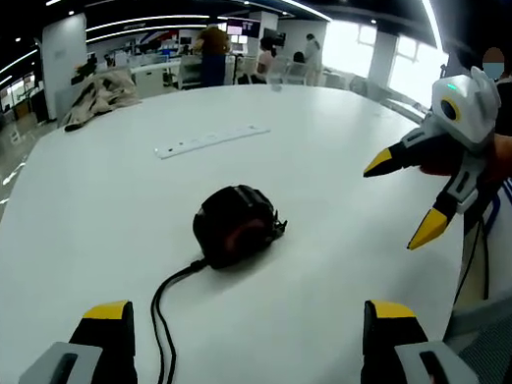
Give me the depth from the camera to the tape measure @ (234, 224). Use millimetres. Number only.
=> 188
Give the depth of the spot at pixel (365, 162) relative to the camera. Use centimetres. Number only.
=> 48.4
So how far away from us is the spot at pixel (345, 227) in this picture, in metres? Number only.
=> 0.296
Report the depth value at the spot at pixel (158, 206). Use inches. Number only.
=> 11.5
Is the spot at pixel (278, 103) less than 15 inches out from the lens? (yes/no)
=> no
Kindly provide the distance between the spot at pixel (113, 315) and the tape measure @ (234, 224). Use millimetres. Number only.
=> 132
